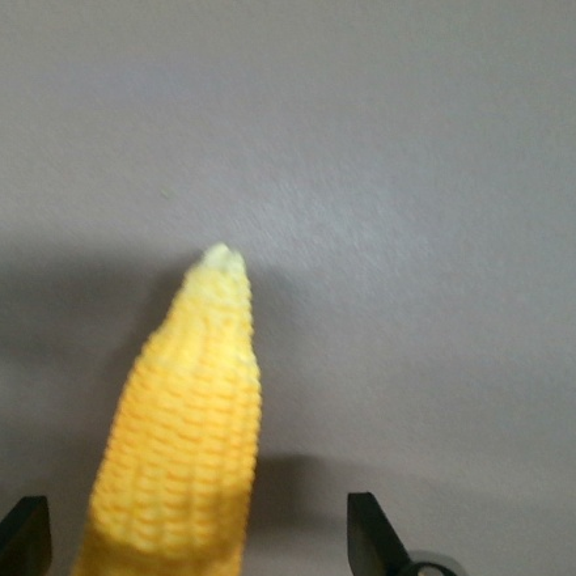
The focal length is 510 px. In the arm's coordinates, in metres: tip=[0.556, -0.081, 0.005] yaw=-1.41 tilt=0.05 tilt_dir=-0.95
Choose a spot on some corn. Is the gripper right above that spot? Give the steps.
Corn: pixel (159, 562)
Where the gripper would land: (200, 500)
Gap right in the image ~ -0.010 m
Gap up in the image ~ 0.000 m
Image right, in the arm's axes = (cos(yaw), sin(yaw)) = (cos(-1.41), sin(-1.41)) = (0.160, -0.987)
Image up, in the arm's axes = (-sin(yaw), cos(yaw)) = (0.987, 0.160)
Move = gap right * image right + gap up * image up = -0.010 * (0.160, -0.987) + 0.000 * (0.987, 0.160) = (-0.002, 0.010) m
New position = tip + move = (0.556, -0.081) + (-0.002, 0.010) = (0.554, -0.071) m
Distance to move = sqrt((-0.002)**2 + 0.010**2) = 0.010 m
Lined up (within 0.02 m)? 0.010 < 0.02, so yes
